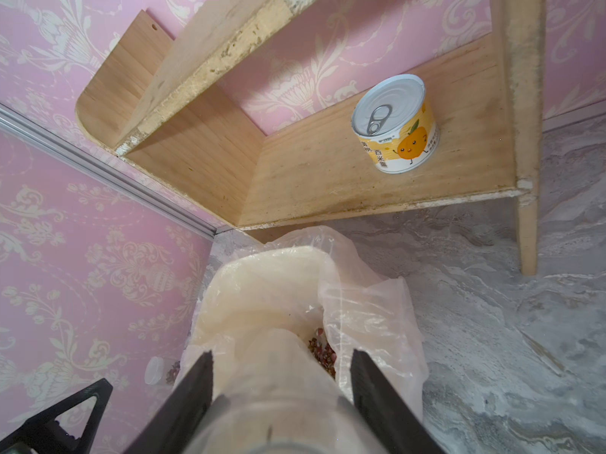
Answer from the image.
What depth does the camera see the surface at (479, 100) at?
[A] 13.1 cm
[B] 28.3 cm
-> B
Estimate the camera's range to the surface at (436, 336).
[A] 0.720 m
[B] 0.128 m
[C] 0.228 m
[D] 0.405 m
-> D
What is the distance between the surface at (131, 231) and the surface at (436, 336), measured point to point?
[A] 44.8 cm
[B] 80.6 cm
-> B
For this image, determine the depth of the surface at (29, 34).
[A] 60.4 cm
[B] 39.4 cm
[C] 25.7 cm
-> B
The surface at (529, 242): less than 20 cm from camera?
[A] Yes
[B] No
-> B
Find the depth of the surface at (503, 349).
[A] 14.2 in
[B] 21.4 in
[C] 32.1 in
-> A
